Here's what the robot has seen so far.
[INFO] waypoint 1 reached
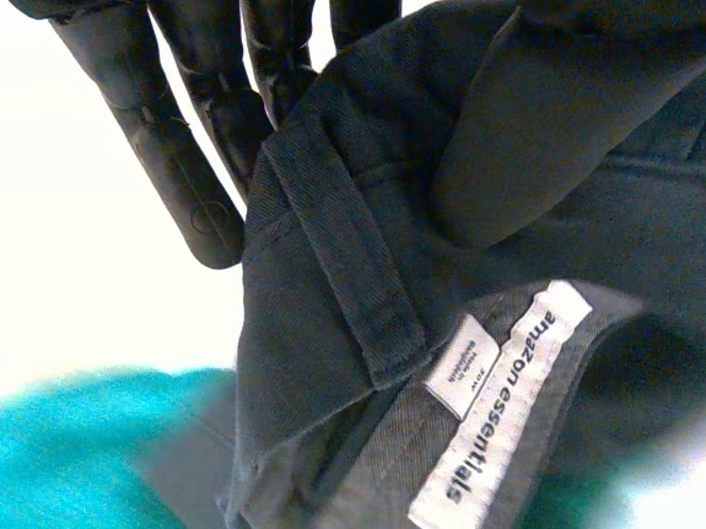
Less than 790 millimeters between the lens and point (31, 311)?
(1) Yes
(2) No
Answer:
1
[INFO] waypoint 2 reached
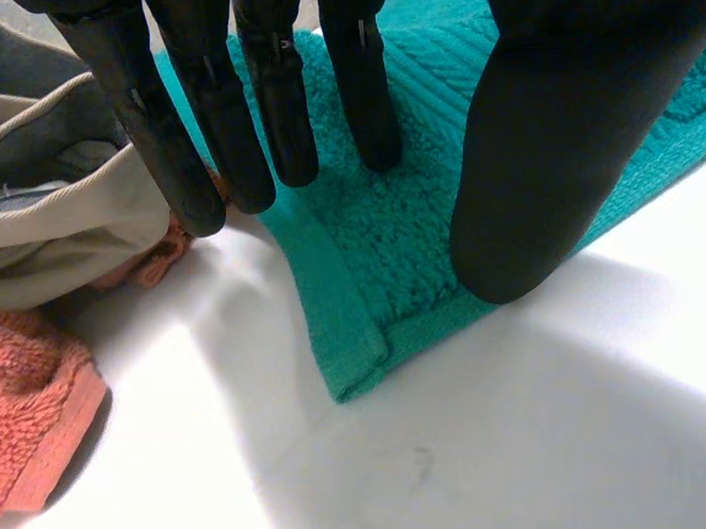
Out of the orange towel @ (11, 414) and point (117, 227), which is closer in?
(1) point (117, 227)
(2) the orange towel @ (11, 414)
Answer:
2
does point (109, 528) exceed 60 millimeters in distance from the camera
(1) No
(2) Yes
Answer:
2
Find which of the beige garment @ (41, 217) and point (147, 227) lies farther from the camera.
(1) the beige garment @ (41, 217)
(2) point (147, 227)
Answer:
2
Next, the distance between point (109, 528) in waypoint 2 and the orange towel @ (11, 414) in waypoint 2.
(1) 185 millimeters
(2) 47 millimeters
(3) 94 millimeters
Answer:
2
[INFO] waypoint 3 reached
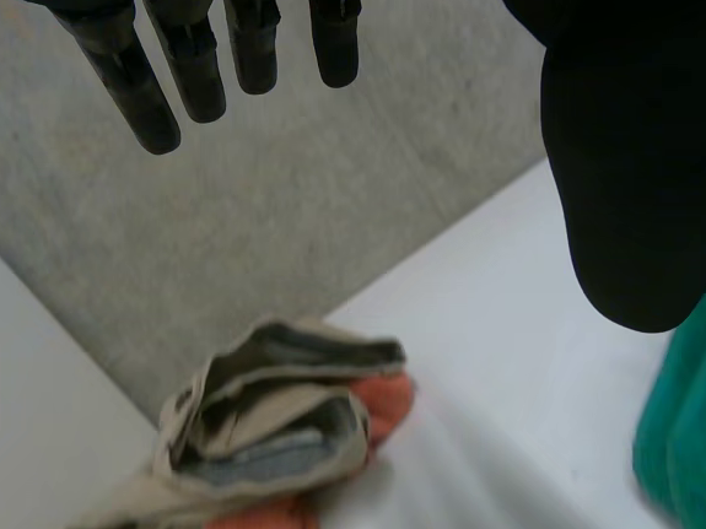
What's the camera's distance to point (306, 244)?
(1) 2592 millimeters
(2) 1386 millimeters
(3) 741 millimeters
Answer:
3
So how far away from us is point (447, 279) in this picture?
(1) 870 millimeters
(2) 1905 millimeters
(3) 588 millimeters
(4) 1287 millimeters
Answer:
3
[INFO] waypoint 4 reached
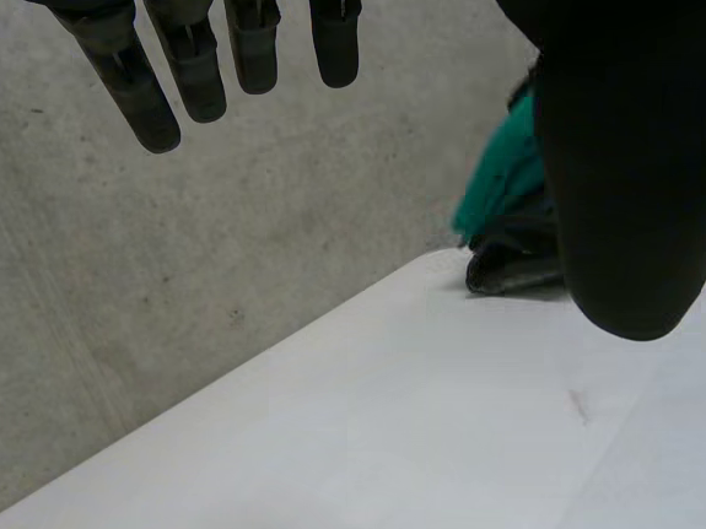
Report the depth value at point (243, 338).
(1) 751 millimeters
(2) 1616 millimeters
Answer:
1
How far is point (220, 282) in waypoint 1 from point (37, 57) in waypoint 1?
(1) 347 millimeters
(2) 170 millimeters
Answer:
1
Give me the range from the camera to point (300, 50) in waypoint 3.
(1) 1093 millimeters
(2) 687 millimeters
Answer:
2
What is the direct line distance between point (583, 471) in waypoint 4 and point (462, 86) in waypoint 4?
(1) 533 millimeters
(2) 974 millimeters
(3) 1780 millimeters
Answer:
2
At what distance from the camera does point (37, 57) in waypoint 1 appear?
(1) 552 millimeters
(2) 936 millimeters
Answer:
1
